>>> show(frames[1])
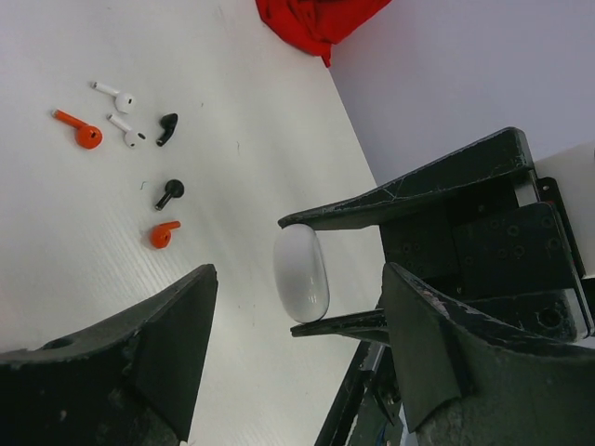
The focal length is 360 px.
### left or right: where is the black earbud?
left

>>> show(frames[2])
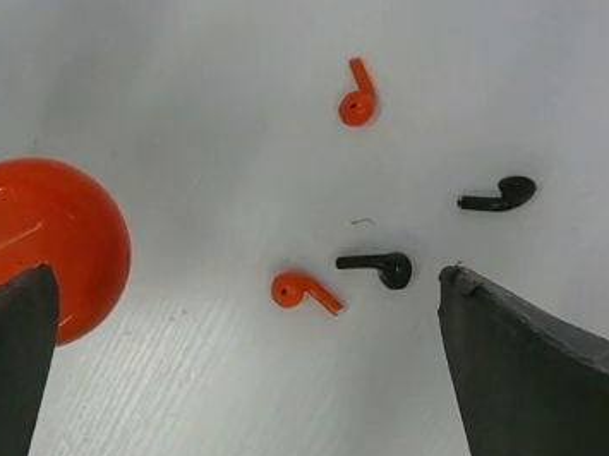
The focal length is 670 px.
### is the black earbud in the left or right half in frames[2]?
right

